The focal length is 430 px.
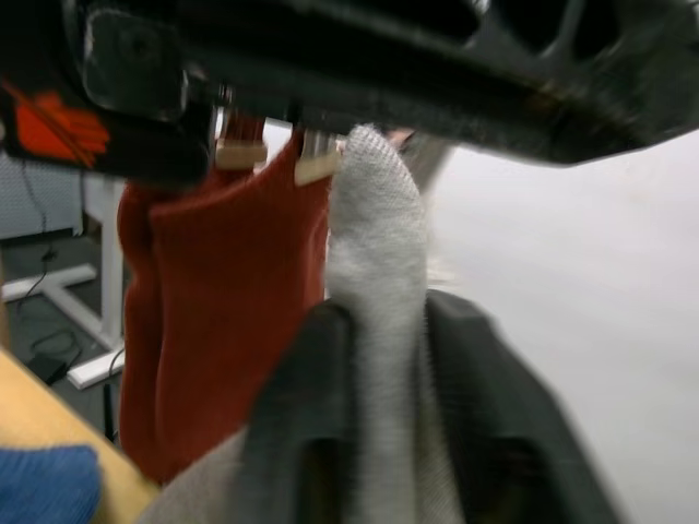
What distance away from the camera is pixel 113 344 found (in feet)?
3.73

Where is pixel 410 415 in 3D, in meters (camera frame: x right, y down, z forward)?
(0.011, 0.028, 0.078)

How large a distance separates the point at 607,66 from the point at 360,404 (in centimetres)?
6.4

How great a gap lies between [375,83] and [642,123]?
0.133 ft

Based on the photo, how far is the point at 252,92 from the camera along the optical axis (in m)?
0.06

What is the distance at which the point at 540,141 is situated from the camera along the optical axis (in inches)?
2.72

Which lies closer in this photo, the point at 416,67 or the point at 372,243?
the point at 416,67

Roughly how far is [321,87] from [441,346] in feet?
0.16

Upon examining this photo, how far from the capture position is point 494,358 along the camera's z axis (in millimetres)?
72

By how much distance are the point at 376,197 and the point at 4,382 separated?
0.881ft

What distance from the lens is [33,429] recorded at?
0.22m

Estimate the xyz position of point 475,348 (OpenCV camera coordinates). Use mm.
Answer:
(21, 15, 73)

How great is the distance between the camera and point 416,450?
7.7 centimetres

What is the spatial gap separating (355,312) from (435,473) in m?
0.03

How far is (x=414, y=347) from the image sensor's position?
0.266 feet

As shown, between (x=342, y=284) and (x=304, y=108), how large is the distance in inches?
1.30

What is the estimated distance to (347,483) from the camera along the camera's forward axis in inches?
2.49

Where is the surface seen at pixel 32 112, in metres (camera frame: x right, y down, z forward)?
(-0.043, -0.020, 0.057)

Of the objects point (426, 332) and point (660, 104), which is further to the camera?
point (426, 332)

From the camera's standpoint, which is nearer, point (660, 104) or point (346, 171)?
point (660, 104)

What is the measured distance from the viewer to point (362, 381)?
0.249ft
